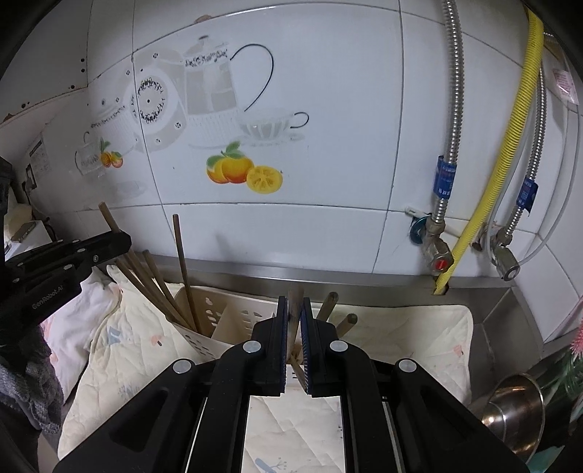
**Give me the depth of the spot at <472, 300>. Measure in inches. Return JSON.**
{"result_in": 11.9}

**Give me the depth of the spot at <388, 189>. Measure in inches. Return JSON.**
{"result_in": 9.7}

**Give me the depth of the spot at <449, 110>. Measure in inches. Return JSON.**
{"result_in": 6.5}

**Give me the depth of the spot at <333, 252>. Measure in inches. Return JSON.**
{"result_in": 12.6}

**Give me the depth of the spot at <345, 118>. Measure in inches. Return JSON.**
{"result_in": 8.0}

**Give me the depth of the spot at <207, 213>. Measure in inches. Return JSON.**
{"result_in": 12.2}

